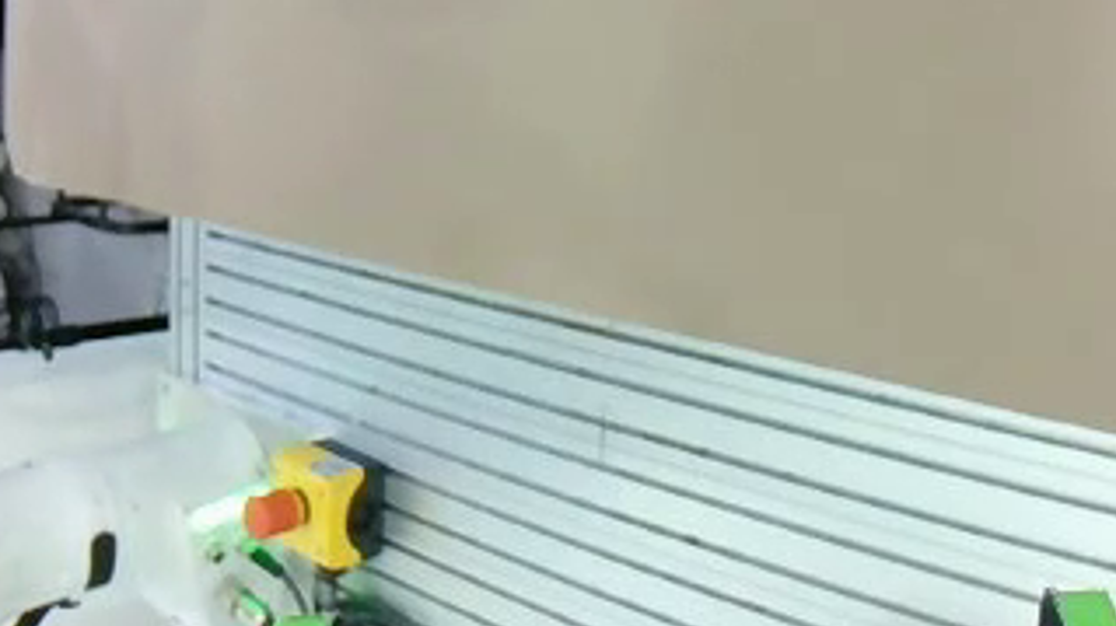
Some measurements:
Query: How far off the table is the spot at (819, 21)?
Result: Approximately 0 mm.
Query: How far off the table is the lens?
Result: Approximately 486 mm.
